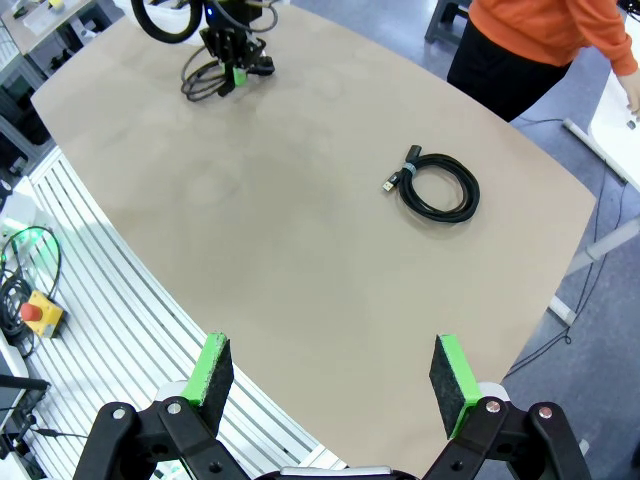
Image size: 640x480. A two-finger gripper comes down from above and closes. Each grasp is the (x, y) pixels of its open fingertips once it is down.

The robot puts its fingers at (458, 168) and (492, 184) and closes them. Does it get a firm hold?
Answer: No

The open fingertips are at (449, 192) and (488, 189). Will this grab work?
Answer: Yes

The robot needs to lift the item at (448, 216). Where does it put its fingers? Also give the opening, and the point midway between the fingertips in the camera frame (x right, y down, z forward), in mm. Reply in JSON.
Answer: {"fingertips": [[394, 165], [421, 180]], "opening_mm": 47, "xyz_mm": [134, -117, 538]}

